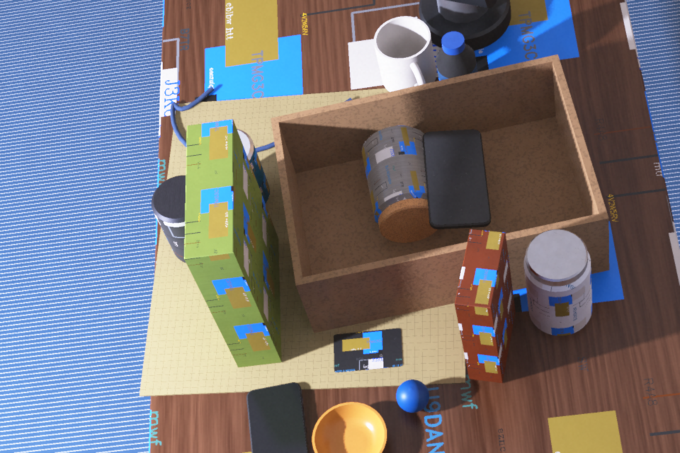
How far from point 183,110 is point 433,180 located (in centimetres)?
43.0

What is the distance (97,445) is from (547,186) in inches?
43.05

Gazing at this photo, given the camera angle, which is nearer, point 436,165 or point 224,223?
point 224,223

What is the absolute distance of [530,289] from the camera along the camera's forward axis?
1.64 metres

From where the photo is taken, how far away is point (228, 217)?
1.55m

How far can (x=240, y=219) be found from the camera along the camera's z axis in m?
1.59

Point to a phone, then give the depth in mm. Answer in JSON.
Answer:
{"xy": [456, 179], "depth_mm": 1757}

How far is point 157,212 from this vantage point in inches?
69.67

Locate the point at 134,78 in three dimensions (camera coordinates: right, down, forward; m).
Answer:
(-0.442, -0.319, 2.986)

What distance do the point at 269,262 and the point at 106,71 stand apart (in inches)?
54.28

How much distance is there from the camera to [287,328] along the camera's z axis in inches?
69.81

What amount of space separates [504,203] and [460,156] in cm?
9.4

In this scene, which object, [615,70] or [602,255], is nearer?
[602,255]

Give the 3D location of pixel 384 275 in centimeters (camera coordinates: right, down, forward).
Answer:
(5.3, 5.9, 167.4)

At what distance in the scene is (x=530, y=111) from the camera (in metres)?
1.86

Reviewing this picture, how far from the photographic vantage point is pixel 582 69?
1921mm

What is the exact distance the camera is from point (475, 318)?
1.56 meters

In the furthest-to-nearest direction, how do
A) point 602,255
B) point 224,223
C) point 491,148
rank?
1. point 491,148
2. point 602,255
3. point 224,223
